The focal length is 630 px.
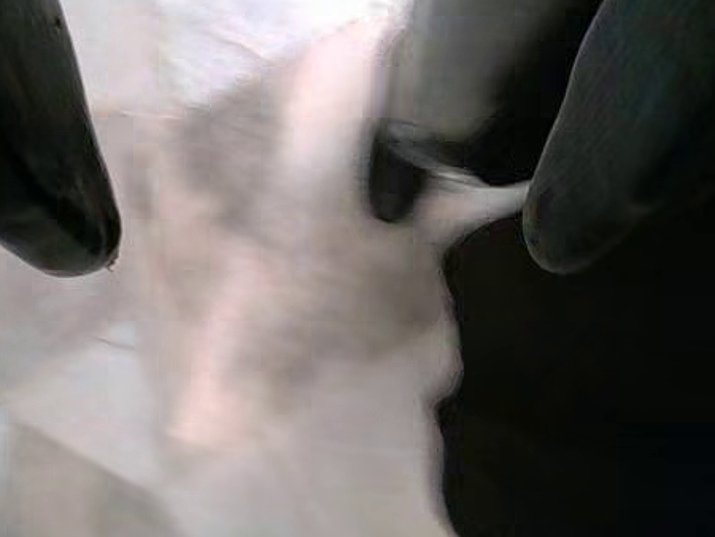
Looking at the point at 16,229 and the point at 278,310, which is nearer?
the point at 16,229

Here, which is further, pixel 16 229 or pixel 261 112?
pixel 261 112

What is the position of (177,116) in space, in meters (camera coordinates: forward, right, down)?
(0.592, -0.169, -0.141)

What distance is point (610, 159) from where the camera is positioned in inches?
3.22

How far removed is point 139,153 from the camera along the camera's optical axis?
23.32 inches

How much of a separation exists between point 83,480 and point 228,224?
0.304 m

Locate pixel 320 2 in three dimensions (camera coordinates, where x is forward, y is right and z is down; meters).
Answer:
(0.594, -0.035, -0.242)

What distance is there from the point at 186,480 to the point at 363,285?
0.266 m

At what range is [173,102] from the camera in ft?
1.939

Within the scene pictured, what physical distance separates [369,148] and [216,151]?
0.468 feet

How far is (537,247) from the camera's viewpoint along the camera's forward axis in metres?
0.106

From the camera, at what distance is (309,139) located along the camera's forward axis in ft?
1.975

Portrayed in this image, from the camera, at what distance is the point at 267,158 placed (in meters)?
0.601

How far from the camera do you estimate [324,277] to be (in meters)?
0.613

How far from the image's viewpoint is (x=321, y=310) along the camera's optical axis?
615 millimetres

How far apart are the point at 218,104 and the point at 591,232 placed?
21.57 inches

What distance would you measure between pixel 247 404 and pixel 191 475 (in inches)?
3.75

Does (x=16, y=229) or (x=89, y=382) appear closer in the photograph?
(x=16, y=229)

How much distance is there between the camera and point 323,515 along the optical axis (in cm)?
63.3

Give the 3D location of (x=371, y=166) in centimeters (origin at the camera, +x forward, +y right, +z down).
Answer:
(59.6, 1.2, -9.4)

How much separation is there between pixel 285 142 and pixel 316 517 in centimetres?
37.3
